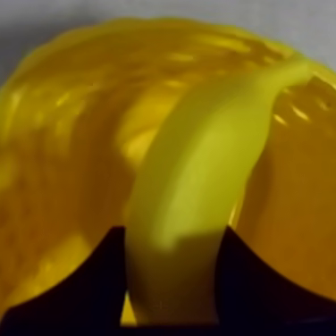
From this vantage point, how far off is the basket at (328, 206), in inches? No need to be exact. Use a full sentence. The distance between the lens and the basket at (328, 206) is 8 inches.
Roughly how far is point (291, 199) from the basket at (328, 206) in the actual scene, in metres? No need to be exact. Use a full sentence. In the real scene, point (291, 199) and the basket at (328, 206) are separated by 0.03 metres, point to point.
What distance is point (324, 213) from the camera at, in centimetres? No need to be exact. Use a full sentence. The depth of point (324, 213) is 19 centimetres.
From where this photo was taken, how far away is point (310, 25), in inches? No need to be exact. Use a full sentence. Seen from the camera, point (310, 25) lies at a depth of 10 inches.
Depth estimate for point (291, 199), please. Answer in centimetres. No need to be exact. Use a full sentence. In this image, the depth of point (291, 199) is roughly 22 centimetres.
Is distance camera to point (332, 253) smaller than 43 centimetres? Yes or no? Yes.
